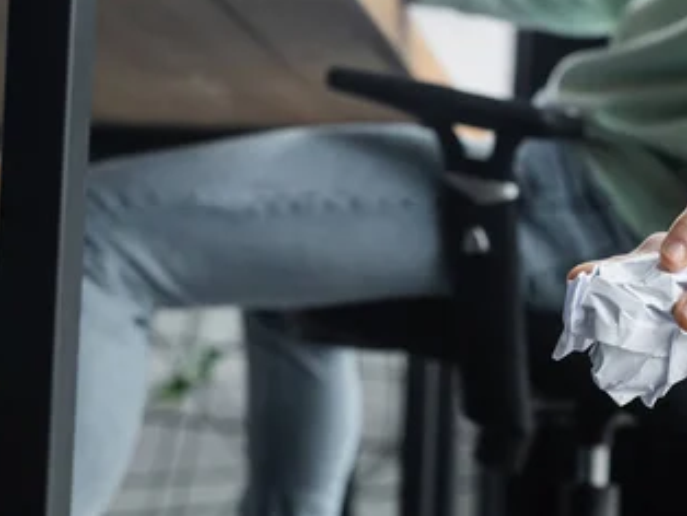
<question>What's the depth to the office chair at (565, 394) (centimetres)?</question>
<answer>191.9</answer>
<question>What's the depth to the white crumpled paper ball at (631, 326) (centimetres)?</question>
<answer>121.9</answer>
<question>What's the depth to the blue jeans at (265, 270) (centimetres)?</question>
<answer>185.4</answer>
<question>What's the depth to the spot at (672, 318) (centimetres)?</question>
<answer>122.8</answer>
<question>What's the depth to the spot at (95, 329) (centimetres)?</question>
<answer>181.3</answer>
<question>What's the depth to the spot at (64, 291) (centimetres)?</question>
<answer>140.0</answer>
